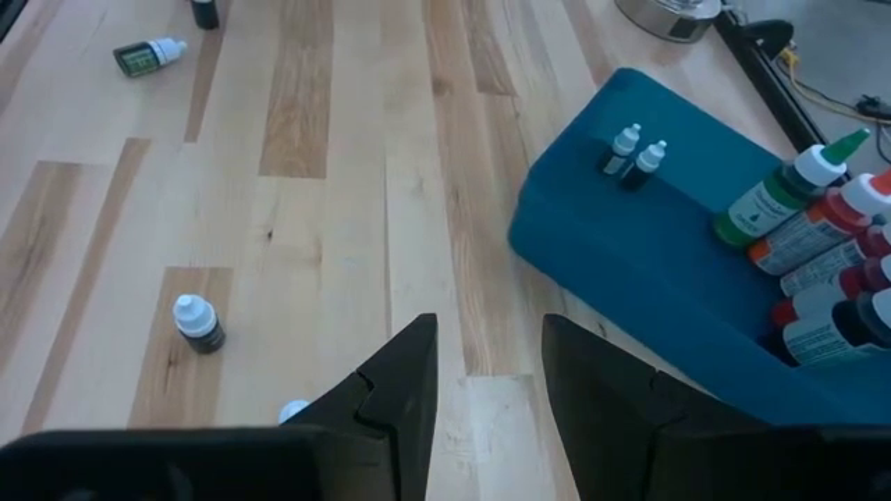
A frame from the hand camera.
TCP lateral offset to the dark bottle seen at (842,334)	right by 9.1 inches
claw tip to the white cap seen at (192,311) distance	6.8 inches
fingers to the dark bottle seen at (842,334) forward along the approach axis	5.7 inches
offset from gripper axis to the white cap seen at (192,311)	left by 5.2 inches and down by 1.8 inches
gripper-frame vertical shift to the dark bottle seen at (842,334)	down by 3.4 inches
